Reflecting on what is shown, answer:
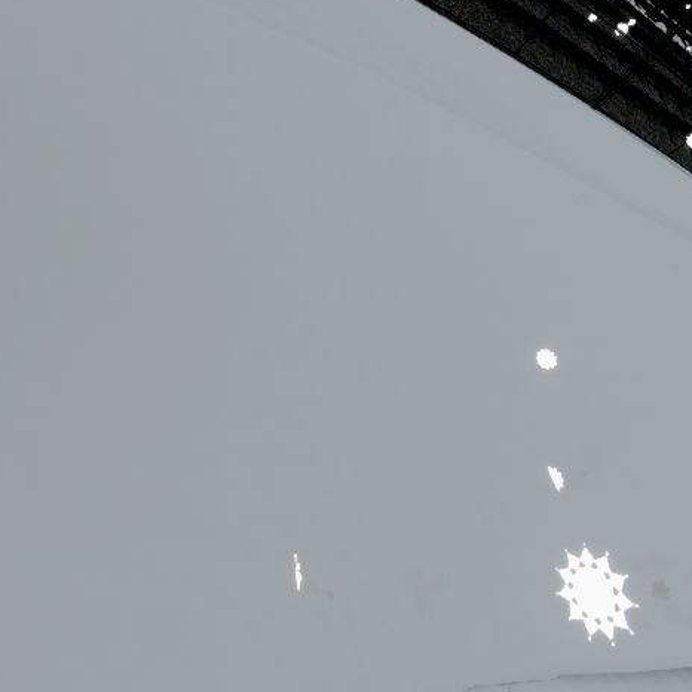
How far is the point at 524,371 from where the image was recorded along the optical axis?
375 centimetres

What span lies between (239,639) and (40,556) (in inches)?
33.5

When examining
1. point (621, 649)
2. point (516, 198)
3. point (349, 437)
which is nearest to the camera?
point (349, 437)

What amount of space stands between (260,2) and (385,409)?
14.4 ft

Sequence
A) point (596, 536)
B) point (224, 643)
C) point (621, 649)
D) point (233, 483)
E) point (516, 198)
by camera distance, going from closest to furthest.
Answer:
1. point (224, 643)
2. point (233, 483)
3. point (621, 649)
4. point (596, 536)
5. point (516, 198)

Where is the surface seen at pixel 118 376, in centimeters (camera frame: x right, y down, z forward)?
(-107, 14, 219)

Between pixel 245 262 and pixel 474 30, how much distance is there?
21.9ft

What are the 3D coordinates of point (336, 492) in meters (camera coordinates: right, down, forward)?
(-0.06, 0.75, 2.52)

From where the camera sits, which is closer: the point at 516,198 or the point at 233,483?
the point at 233,483

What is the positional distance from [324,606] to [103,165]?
8.61 feet

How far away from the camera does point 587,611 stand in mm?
980

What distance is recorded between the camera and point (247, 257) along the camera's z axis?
287 centimetres

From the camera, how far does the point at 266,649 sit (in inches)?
80.8

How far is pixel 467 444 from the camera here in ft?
10.2

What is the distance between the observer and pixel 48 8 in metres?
2.93

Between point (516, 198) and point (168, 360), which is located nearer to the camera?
point (168, 360)

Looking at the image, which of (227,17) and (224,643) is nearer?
(224,643)

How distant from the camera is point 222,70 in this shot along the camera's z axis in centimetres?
354

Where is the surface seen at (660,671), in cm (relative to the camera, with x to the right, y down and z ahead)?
(186, 192, 309)

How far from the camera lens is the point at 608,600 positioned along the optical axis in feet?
3.11

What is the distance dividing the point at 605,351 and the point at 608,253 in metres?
1.60

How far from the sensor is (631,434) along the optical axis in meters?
4.08

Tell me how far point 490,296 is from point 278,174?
6.45ft
